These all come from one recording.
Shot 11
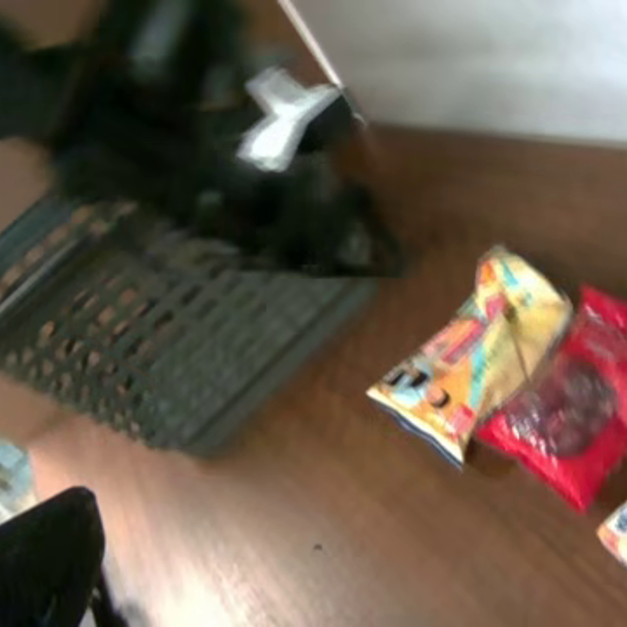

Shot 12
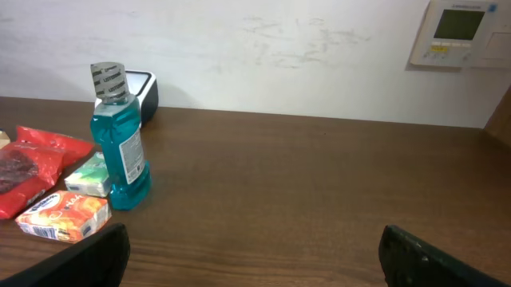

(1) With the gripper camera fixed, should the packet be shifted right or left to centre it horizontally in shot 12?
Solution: right
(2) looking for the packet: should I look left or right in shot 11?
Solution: right
